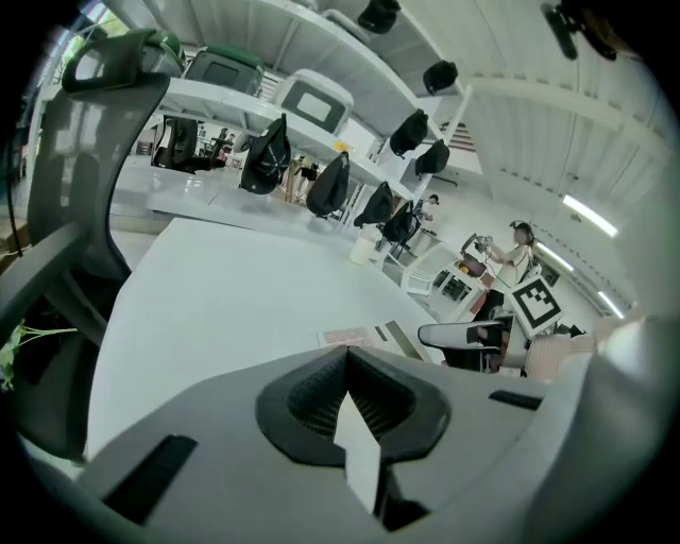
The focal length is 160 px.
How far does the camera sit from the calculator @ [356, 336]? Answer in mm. 256 mm
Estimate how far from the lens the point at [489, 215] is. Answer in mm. 3021 mm
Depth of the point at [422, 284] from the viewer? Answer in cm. 138.5 cm
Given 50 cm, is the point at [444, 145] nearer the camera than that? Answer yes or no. no
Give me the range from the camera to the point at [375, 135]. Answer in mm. 1103 mm
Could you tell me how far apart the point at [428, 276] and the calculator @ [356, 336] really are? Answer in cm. 138.3 cm
